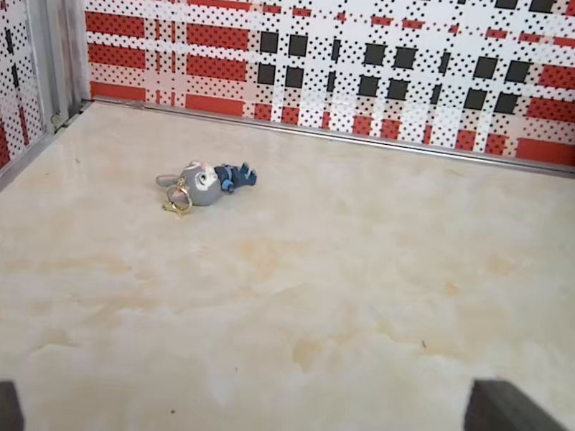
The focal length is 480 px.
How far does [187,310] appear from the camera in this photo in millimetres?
303

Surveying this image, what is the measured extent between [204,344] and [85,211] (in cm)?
14.6

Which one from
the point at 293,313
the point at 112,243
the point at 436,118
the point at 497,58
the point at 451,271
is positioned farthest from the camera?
the point at 436,118

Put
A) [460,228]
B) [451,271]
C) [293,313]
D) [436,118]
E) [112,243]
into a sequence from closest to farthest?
[293,313], [112,243], [451,271], [460,228], [436,118]

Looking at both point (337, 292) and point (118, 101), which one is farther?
point (118, 101)

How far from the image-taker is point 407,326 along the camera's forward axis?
0.32m

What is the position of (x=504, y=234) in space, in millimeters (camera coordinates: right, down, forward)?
(164, 10, 398)

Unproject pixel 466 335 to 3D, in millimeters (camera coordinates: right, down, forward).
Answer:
(105, 64, 318)

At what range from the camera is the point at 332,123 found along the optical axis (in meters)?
0.54

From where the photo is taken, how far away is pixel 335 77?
20.22 inches

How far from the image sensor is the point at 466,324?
1.069 feet

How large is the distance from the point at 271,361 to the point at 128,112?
0.993ft

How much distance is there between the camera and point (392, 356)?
299mm

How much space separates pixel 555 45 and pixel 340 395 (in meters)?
0.39

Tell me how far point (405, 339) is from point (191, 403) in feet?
0.43

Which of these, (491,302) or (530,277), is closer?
(491,302)

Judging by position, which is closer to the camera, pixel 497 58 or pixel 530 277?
pixel 530 277

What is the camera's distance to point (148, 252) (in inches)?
13.18

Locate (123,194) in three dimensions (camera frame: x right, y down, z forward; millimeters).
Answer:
(-132, -17, 380)

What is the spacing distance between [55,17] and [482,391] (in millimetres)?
499

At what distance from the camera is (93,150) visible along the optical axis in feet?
1.37

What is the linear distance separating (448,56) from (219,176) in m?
0.27

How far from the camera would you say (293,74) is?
514 millimetres
